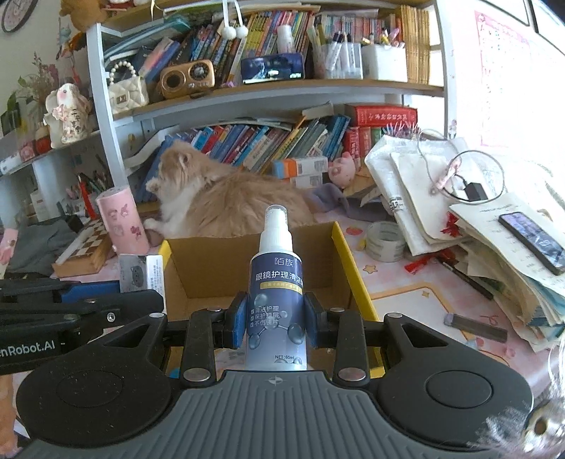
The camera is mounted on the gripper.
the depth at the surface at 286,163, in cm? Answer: Close to 65.4 cm.
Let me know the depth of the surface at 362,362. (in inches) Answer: The depth is 2.4 in.
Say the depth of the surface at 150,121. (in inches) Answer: Roughly 31.4 in from the viewpoint.
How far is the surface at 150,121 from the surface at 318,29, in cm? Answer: Straight line: 63.1 cm.
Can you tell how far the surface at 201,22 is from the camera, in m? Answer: Looks like 0.498 m.
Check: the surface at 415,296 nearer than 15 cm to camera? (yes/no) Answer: No
